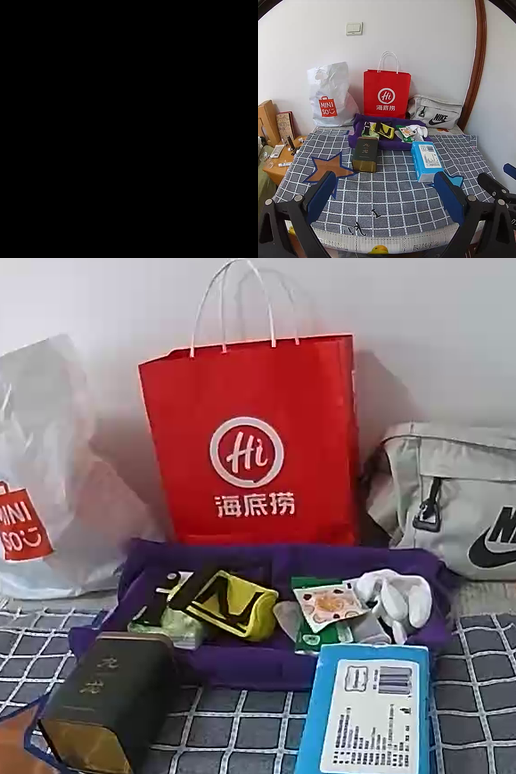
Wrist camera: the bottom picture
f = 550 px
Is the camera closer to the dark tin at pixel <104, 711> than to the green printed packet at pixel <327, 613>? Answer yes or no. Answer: yes
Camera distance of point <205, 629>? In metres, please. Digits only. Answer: 0.544
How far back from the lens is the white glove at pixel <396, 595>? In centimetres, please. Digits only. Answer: 50.7
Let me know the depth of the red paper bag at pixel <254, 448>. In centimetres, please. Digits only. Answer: 62.6
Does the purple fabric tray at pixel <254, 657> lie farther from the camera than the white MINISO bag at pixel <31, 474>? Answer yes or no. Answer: no
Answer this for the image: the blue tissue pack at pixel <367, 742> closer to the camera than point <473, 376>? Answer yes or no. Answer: yes
